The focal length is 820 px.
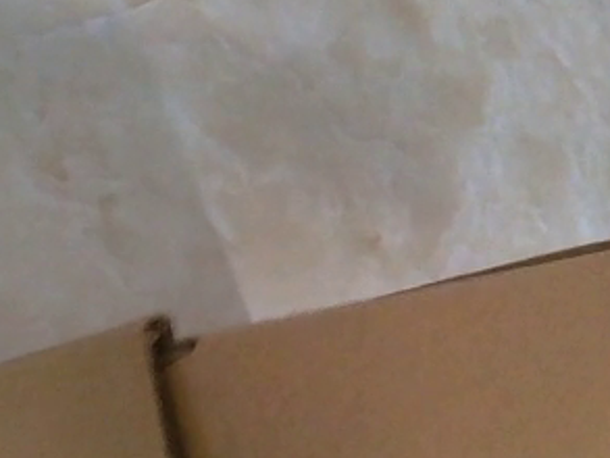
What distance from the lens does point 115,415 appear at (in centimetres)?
10.9

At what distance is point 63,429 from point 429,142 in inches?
12.51

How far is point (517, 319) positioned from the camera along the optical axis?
0.494 ft

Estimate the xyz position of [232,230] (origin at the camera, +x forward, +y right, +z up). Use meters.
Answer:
(0.310, -0.028, -0.001)

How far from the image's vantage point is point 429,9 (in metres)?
0.440

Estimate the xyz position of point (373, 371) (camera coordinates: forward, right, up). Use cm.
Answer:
(11.9, 1.0, -2.1)

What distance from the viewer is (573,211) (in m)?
0.502

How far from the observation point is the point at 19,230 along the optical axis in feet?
0.812

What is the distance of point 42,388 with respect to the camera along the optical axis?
4.85 inches

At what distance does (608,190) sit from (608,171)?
1.3 cm

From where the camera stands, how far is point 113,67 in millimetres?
290

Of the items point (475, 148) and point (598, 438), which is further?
point (475, 148)

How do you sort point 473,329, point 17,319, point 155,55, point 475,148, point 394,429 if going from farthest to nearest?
point 475,148 → point 155,55 → point 17,319 → point 473,329 → point 394,429

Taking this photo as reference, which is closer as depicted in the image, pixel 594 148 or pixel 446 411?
pixel 446 411

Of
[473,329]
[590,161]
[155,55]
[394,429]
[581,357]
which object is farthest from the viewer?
[590,161]

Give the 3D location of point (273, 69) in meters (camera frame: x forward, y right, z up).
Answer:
(0.347, -0.013, 0.064)

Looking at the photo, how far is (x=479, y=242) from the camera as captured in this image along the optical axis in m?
0.425

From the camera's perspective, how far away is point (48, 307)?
0.248 m

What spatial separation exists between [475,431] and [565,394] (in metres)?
0.030

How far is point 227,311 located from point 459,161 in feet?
0.585

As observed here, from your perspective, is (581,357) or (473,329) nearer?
(473,329)

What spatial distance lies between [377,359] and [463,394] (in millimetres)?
20

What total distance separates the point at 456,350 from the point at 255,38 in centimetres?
23.4
